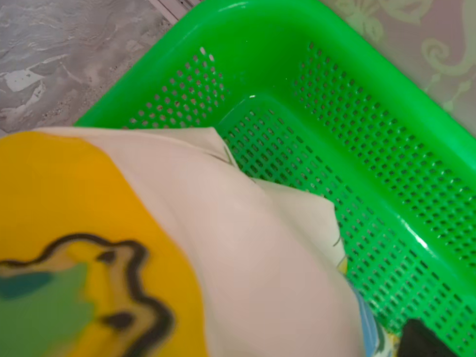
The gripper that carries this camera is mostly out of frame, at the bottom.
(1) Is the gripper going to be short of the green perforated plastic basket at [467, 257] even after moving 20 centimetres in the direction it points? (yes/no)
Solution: no
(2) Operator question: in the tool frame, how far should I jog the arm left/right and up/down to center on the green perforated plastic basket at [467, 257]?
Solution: Move 16.8 centimetres right and 9.3 centimetres down.
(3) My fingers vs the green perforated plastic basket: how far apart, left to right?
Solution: About 16.8 centimetres right.
